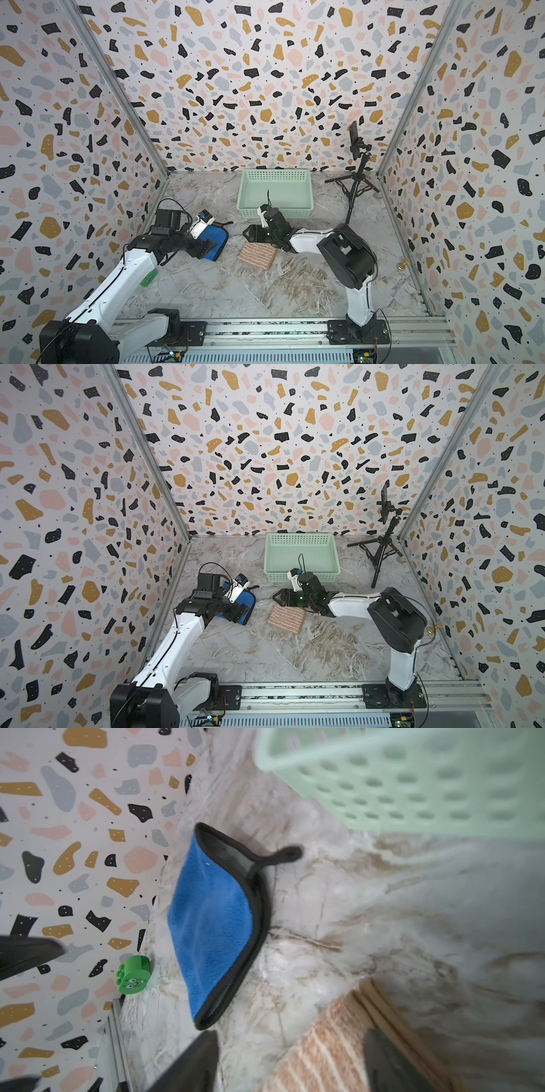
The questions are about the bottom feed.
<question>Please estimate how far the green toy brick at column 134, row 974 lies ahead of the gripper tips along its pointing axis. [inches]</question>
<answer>The green toy brick at column 134, row 974: 8.9 inches.</answer>
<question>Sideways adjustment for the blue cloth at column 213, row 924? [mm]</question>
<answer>Roughly 85 millimetres to the left for the blue cloth at column 213, row 924.</answer>
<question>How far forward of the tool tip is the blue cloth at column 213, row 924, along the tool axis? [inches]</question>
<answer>About 5.5 inches, forward only.</answer>
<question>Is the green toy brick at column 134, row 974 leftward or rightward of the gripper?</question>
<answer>Confirmed: left.</answer>
